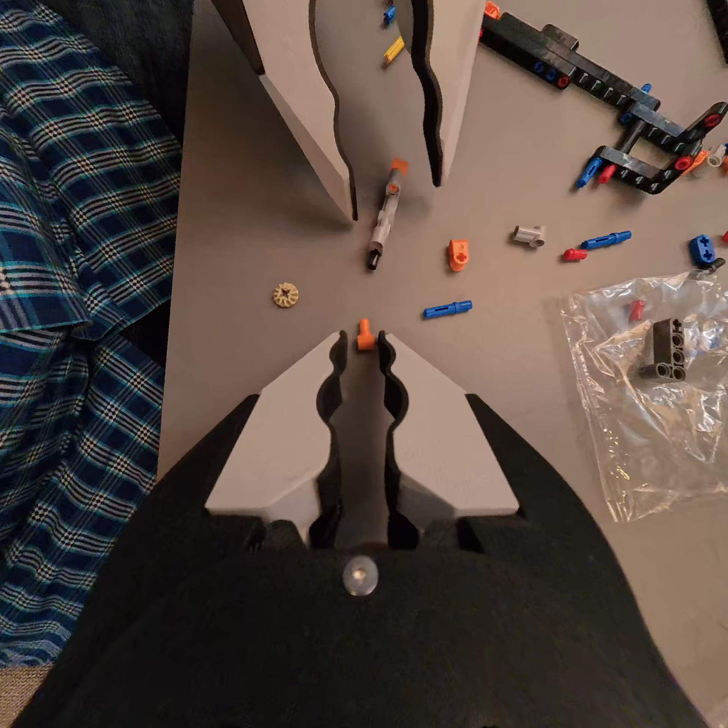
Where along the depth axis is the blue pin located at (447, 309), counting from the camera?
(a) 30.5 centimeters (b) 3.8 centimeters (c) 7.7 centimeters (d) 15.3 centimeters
d
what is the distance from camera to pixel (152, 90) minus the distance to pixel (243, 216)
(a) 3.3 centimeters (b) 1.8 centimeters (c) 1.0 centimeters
a
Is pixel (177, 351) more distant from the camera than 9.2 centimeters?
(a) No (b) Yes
b
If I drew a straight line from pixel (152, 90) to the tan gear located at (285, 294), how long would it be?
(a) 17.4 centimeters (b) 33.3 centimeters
a
